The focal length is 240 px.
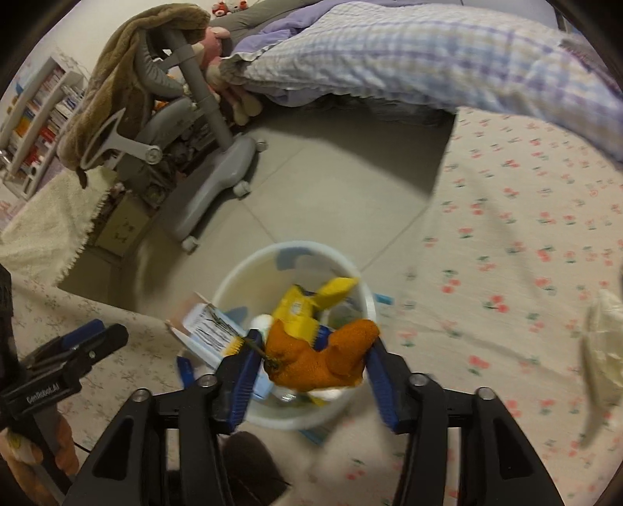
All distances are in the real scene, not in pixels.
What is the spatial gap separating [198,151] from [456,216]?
1.519 metres

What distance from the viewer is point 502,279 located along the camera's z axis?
0.445ft

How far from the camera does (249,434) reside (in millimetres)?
455

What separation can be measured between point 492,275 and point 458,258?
0.032m

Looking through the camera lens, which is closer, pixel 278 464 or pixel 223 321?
pixel 223 321

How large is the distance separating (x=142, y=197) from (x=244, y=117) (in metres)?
0.833

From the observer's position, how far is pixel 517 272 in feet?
0.426

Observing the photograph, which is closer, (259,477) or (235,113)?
(259,477)

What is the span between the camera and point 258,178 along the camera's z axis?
915mm

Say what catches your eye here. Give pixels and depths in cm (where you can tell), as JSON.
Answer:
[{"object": "cloth-covered bench", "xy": [518, 249], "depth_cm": 13.4}, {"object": "crumpled white tissue", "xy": [600, 335]}, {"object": "carton", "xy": [210, 331], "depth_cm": 20.9}, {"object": "yellow wrapper", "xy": [312, 304], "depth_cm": 22.2}, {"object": "orange peel", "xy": [315, 358], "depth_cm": 11.2}]

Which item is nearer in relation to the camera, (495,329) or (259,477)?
(495,329)

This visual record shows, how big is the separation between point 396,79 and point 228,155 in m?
0.779

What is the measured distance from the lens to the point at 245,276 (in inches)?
10.58

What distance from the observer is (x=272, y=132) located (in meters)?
1.082

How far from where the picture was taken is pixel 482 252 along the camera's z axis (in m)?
0.153

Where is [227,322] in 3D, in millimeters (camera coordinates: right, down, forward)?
(-84, 48, 221)

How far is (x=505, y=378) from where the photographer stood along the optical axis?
10.6 centimetres

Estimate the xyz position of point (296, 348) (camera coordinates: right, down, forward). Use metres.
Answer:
(-0.008, 0.037, 0.115)
